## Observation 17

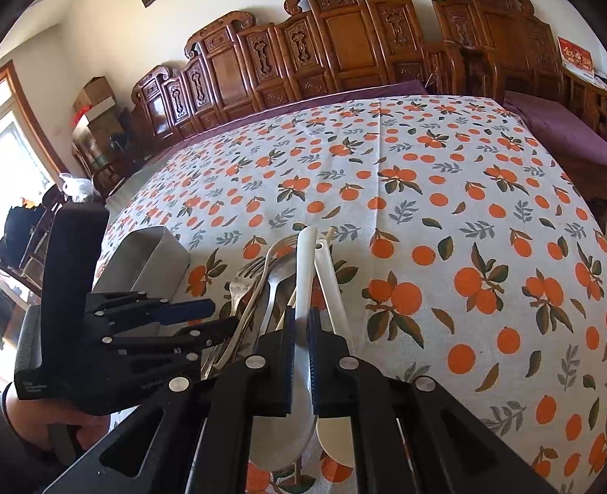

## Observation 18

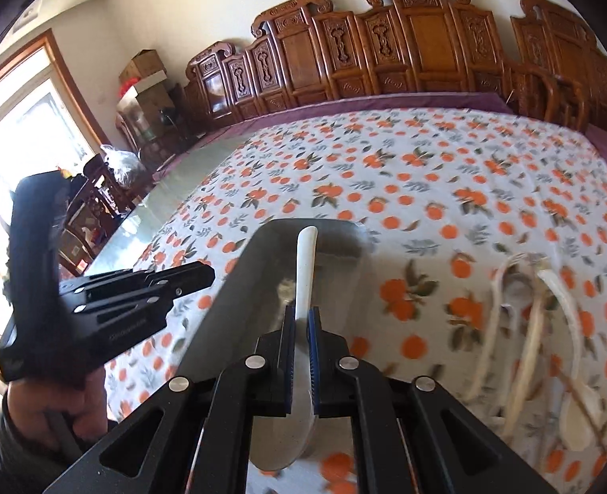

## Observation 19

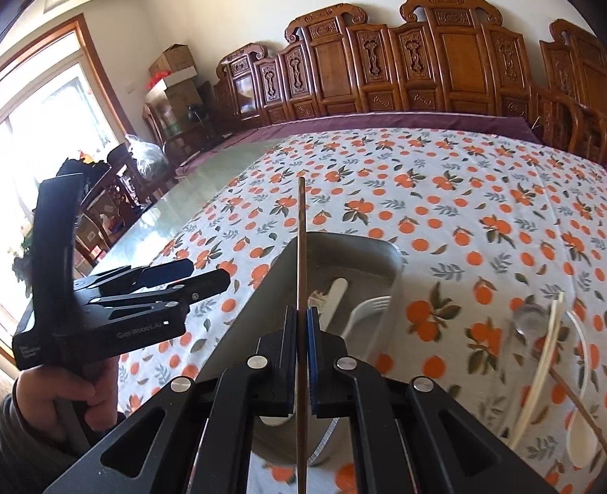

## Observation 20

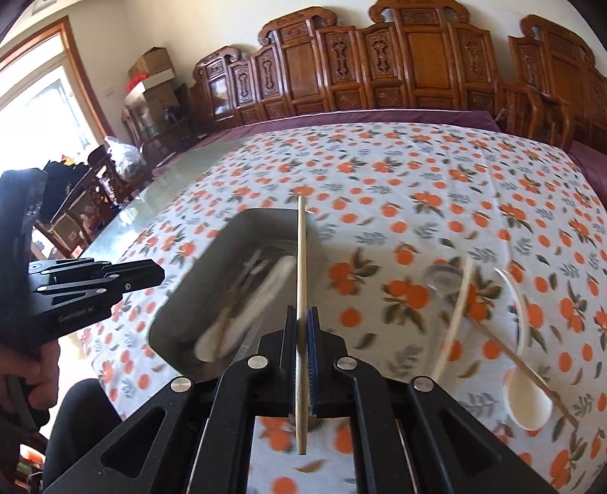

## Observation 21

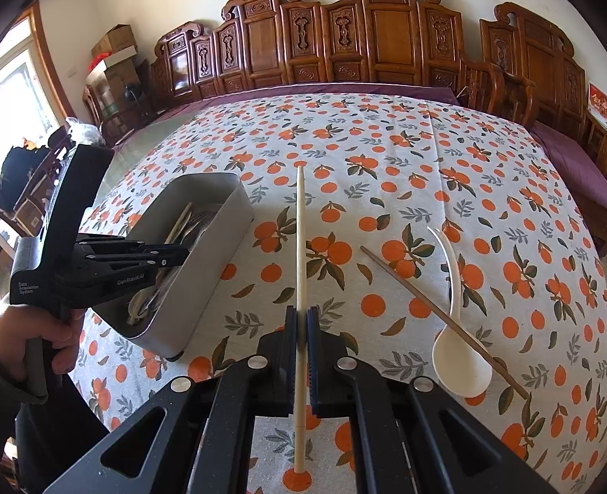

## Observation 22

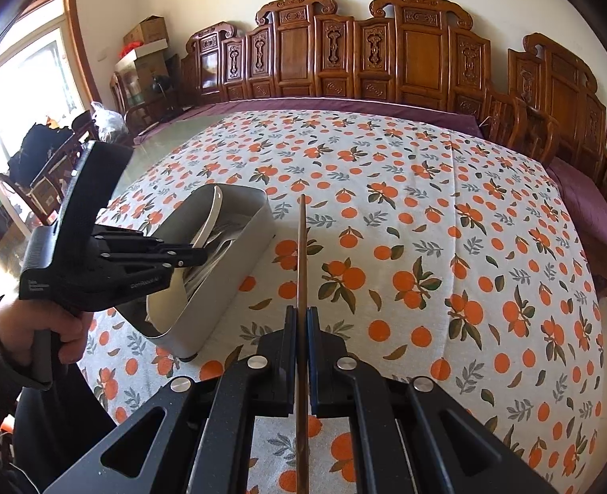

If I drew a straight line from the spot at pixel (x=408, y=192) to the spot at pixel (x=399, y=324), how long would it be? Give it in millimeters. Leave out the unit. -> 211
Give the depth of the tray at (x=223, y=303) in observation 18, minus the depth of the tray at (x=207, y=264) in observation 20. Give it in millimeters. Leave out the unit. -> -58
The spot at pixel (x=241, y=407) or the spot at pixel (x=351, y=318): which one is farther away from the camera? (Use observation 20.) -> spot at pixel (x=351, y=318)
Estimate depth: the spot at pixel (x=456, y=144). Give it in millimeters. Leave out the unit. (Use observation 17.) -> 284
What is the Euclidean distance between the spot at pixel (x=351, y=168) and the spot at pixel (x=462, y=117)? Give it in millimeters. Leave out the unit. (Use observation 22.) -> 912
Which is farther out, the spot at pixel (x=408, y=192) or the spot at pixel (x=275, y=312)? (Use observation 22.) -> spot at pixel (x=408, y=192)
